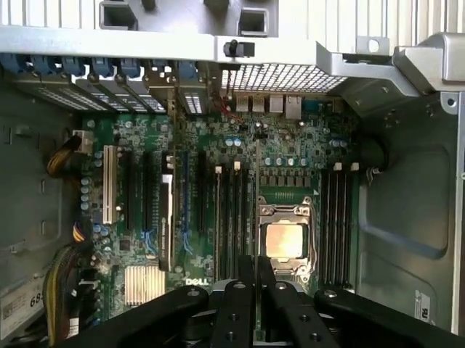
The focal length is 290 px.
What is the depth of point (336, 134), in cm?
33.9
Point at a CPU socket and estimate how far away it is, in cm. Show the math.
Position in the image: (286, 232)
Edges: (286, 205), (287, 274)
Size in pixels = sqrt((287 - 286)^2 + (274 - 205)^2) = 69 px
Actual size ≈ 8.1 cm
Depth = focal length * actual size / size in pixels = 290 * 8.1 / 69 = 34.0 cm
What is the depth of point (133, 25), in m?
0.326
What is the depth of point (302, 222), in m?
0.334
